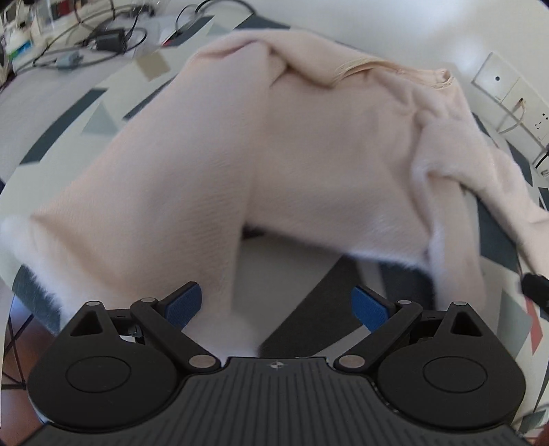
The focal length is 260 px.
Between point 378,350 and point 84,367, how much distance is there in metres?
0.08

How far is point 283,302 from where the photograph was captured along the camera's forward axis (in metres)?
0.17

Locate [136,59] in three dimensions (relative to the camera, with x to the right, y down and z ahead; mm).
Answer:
(-219, -259, 293)

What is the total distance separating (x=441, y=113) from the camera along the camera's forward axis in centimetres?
28.4

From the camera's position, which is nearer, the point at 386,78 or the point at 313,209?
the point at 313,209

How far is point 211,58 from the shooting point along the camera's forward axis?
26.3cm

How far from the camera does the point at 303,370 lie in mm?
57

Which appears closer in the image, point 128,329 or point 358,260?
point 128,329

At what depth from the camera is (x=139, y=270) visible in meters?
0.14

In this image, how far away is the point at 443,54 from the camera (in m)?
0.33

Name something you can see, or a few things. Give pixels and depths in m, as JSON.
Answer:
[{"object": "patterned tabletop", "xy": [103, 86], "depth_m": 0.248}]

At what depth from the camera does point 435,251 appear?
0.20 meters

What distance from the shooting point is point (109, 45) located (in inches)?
12.08

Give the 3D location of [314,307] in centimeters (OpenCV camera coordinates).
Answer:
(2.8, 6.0, 17.6)

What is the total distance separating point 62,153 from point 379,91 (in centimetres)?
41.1

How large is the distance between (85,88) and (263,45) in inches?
9.84

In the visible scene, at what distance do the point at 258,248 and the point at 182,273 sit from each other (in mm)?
60

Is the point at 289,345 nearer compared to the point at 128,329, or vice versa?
the point at 128,329
